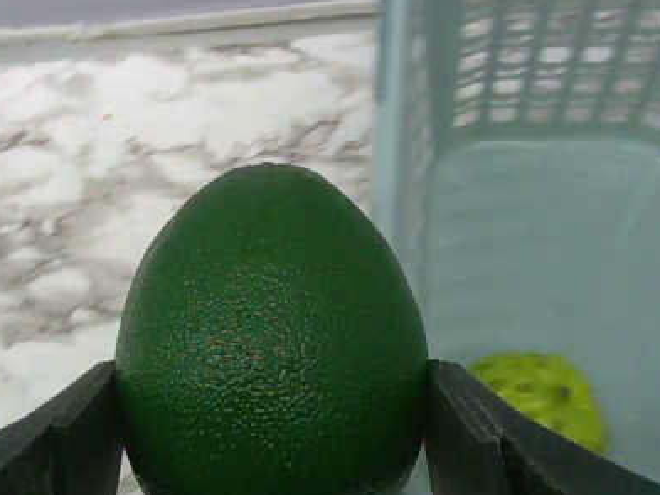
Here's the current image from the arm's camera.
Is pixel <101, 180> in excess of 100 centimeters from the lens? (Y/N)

N.

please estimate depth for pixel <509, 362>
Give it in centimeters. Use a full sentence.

Pixel <509, 362> lies at roughly 33.5 centimeters from the camera.

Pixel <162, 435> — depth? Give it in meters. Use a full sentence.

The camera is separated from pixel <162, 435> by 0.120 meters.

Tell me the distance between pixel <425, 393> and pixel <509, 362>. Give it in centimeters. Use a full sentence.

The distance of pixel <425, 393> from pixel <509, 362> is about 21.4 centimeters.

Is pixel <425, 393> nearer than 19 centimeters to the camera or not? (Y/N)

Y.

